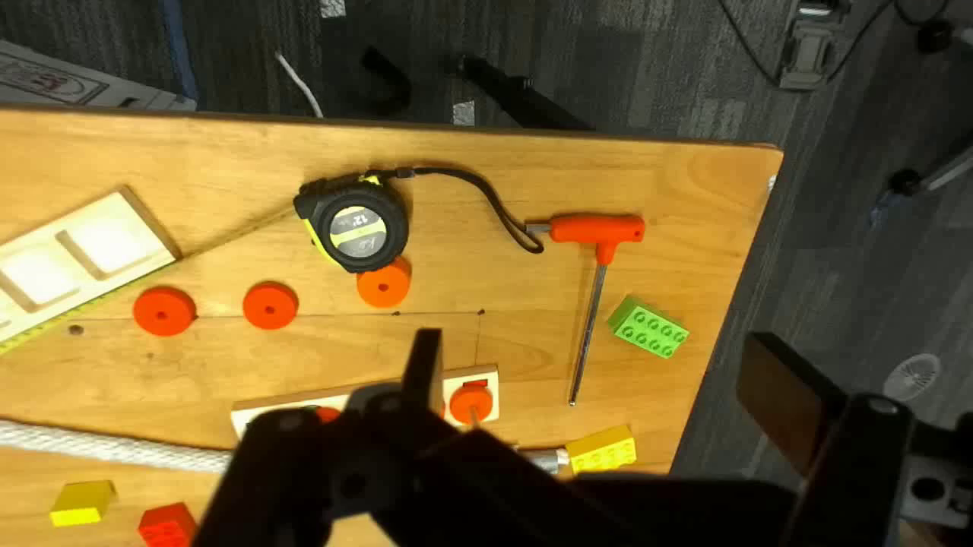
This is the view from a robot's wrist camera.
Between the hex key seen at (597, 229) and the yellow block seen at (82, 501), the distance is 18.0 inches.
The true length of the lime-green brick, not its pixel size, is 2.7 inches.
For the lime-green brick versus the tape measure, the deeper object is the lime-green brick.
